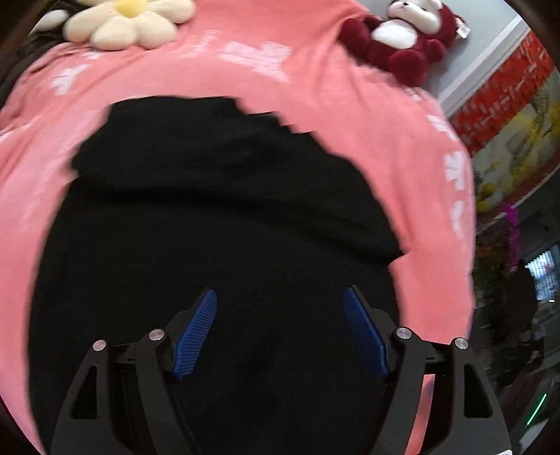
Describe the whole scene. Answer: A black garment is spread out on a pink cover with pale patterns, with a flower-shaped cushion and a dark red and white stuffed toy near the far edge. Two black gripper fingers with blue pads reach in from the bottom of the view. Patterned fabric in red and yellow tones is visible at the upper right.
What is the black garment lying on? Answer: The black garment is lying on the pink cover.
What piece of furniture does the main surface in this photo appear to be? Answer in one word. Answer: Bed
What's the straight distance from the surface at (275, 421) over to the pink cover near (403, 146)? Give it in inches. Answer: 23.2
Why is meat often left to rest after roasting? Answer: So the juices settle back in
